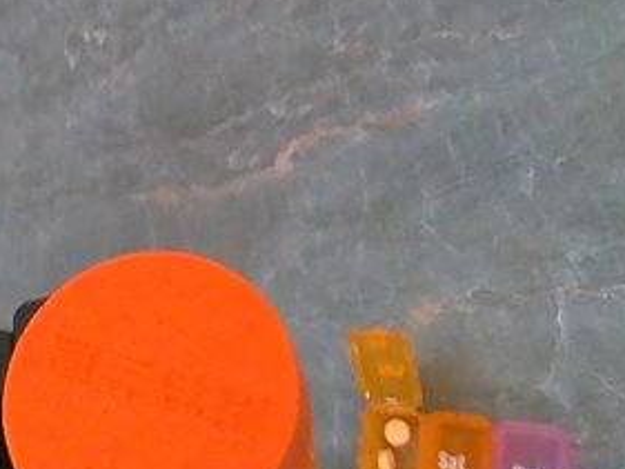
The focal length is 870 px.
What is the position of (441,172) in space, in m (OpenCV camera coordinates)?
(0.061, -0.031, 0.435)

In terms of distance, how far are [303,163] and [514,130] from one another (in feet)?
0.354

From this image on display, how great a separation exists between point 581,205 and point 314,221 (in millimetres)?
128

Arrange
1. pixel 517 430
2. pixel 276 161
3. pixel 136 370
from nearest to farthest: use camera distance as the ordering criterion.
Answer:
1. pixel 136 370
2. pixel 517 430
3. pixel 276 161

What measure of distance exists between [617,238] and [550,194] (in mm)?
34

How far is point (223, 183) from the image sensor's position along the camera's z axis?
0.484 metres

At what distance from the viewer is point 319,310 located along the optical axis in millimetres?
445

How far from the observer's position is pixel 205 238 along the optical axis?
1.578 ft

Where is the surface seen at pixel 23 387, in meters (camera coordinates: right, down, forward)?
(-0.049, 0.026, 0.142)

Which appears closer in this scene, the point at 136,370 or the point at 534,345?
the point at 136,370

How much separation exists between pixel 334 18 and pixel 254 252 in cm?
13.5

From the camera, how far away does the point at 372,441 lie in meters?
0.405

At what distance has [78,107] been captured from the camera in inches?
21.23

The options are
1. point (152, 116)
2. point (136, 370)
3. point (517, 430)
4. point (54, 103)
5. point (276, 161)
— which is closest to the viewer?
point (136, 370)

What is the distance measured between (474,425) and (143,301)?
0.262 m

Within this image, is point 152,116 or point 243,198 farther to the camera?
point 152,116

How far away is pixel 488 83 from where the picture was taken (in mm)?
435

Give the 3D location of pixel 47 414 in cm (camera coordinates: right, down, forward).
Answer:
(-4.4, 3.0, 14.0)

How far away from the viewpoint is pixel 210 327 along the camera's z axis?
0.478ft

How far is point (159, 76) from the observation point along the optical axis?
0.519 m

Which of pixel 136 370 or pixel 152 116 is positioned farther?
pixel 152 116

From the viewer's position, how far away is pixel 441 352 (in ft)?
1.367
